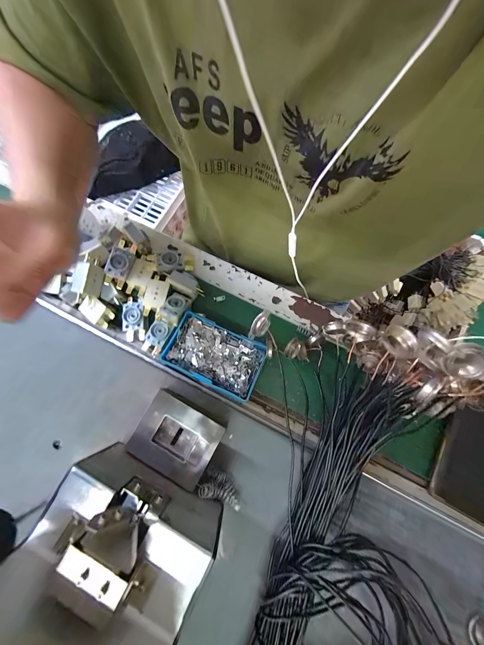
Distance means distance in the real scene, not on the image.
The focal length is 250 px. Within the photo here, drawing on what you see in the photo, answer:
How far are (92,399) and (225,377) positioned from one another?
0.500 feet

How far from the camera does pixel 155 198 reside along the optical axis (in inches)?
24.98

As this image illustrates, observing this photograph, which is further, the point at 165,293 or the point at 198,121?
the point at 165,293

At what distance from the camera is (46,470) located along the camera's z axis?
25.7cm

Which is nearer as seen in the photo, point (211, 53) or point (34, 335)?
point (211, 53)

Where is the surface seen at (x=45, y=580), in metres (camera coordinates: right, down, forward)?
(-0.134, 0.177, 0.168)

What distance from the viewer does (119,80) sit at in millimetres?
236

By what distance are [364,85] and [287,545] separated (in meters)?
0.357

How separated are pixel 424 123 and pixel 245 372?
263 millimetres

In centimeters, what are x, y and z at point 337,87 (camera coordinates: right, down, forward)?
(6.2, -15.2, 15.9)

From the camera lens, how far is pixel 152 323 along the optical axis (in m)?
0.317

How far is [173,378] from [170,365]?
2.0cm

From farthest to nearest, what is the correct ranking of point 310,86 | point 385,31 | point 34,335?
point 34,335 → point 310,86 → point 385,31

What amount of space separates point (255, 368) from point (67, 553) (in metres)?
0.215

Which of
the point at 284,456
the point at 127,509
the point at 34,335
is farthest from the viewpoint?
the point at 34,335

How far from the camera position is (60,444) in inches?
10.57

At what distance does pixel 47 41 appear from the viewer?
207 mm

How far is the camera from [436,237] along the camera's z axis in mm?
201

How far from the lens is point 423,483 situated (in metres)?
0.283

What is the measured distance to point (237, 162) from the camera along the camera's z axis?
24.7 centimetres

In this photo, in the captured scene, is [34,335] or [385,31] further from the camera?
[34,335]

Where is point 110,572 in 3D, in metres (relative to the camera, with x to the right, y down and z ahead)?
(-0.083, 0.157, 0.154)

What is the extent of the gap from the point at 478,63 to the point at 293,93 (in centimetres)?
10.2
